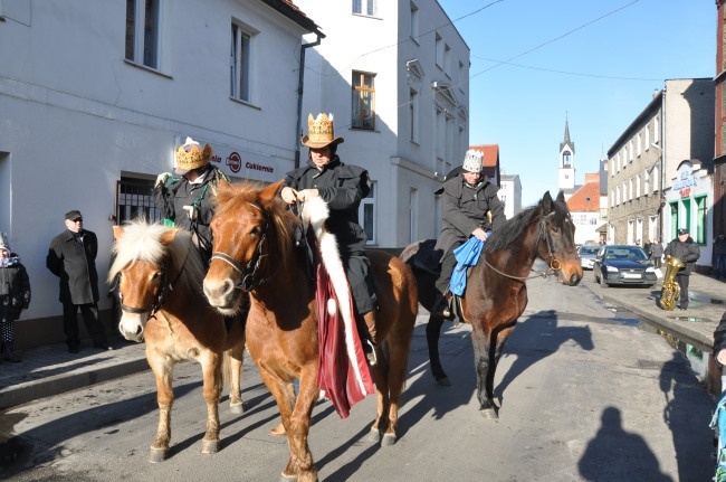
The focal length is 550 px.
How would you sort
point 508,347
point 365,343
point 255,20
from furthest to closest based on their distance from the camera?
point 255,20 > point 508,347 > point 365,343

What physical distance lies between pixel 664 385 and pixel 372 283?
462cm

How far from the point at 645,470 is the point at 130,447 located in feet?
13.5

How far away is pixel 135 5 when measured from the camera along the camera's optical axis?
33.9 ft

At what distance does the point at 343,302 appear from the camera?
3717 mm

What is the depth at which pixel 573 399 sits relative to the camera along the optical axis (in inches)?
239

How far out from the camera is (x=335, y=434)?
195 inches

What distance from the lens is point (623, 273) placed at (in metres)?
20.6

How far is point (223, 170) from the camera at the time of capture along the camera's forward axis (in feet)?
40.0

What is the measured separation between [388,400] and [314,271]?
1.81 m

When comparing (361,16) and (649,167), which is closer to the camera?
(361,16)

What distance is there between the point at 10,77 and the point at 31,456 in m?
5.84

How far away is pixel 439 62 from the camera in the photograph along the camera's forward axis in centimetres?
2666

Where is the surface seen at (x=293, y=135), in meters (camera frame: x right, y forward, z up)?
(-1.92, 15.15, 2.89)

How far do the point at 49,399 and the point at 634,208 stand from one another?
142ft

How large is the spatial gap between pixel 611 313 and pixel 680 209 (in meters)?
20.1

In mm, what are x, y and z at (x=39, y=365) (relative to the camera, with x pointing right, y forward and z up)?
(-4236, 7199, -1624)

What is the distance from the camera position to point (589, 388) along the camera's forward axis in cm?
655

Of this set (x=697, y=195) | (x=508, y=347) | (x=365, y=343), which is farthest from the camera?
(x=697, y=195)

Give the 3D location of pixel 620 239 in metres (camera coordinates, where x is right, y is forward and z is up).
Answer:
(22.77, 48.59, 0.10)

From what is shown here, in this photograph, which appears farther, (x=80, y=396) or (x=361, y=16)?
(x=361, y=16)

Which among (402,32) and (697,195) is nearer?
(402,32)

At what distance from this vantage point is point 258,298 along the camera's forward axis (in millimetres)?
3410
